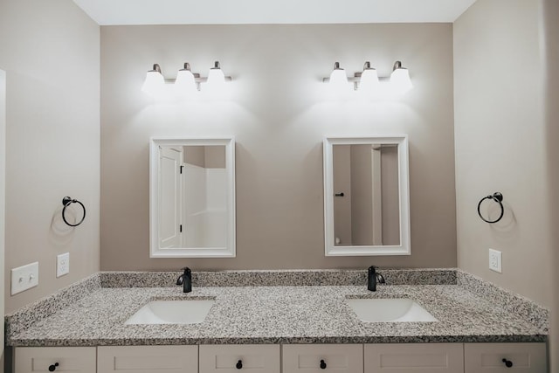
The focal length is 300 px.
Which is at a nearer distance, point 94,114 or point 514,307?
point 514,307

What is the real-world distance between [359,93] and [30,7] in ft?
5.75

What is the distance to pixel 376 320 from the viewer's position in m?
1.73

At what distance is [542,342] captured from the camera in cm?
129

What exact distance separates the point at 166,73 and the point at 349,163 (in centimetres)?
130

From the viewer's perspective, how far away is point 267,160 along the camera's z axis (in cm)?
191

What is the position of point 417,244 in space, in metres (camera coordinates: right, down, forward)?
(0.87, 0.37, 1.92)

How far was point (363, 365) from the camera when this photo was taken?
1.29m

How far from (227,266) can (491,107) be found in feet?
5.72

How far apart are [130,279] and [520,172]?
2.20 m

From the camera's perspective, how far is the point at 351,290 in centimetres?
181

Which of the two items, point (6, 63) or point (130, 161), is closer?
point (6, 63)

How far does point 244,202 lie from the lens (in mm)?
1910

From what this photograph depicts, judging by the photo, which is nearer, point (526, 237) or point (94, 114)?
point (526, 237)

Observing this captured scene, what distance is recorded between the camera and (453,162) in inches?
75.4

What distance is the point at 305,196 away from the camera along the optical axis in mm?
1916

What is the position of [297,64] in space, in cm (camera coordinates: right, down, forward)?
(11, -78, 192)

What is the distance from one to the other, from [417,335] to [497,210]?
798 mm

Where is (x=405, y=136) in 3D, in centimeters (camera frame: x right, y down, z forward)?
(79, -31, 188)

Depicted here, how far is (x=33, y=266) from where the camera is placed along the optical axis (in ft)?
4.57

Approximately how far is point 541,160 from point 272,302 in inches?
55.3
